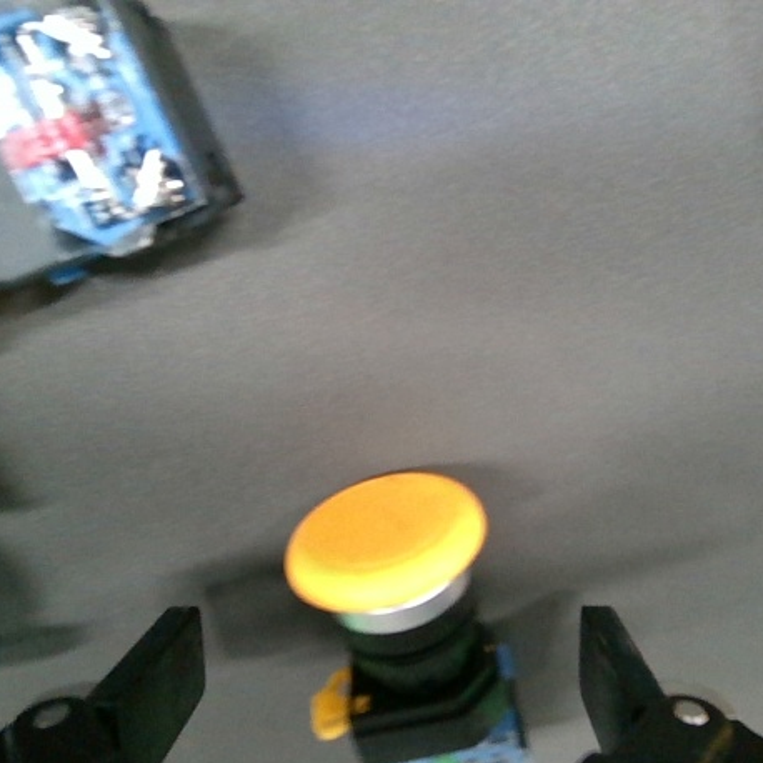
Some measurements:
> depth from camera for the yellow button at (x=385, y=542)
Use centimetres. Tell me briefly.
The depth of the yellow button at (x=385, y=542) is 12.3 cm.
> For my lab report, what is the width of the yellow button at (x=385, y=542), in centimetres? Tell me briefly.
Edge to edge, the yellow button at (x=385, y=542) spans 4.0 cm.
